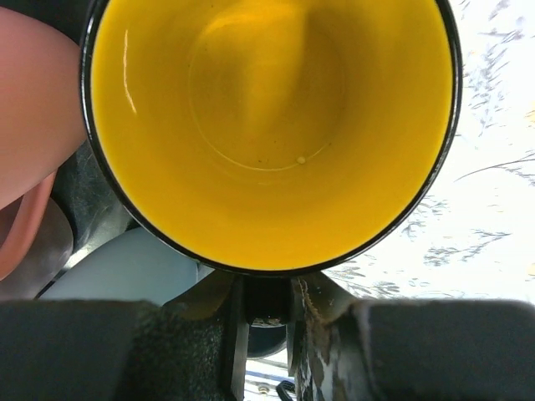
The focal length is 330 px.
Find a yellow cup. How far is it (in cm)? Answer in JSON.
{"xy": [270, 134], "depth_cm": 15.1}
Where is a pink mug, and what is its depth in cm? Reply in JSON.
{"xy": [42, 123], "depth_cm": 12.6}
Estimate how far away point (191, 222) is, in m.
0.091
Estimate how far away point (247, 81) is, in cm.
14.6
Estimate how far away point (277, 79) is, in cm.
14.7
